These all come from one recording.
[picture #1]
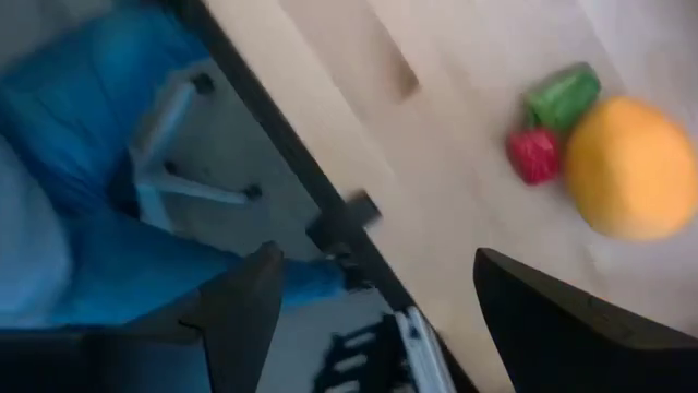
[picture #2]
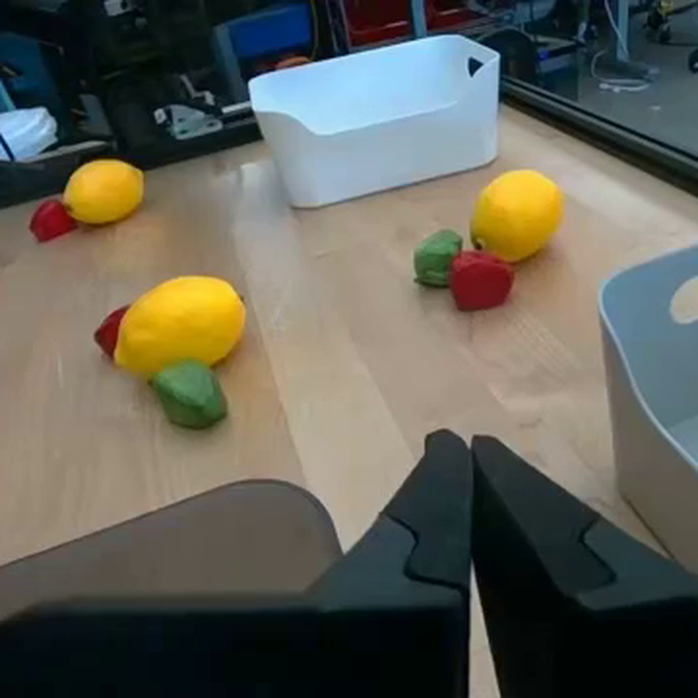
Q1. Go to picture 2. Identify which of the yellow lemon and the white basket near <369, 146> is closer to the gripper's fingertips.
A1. yellow lemon

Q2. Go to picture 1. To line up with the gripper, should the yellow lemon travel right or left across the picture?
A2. left

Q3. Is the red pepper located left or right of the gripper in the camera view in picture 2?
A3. right

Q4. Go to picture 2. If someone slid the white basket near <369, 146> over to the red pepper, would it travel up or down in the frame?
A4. down

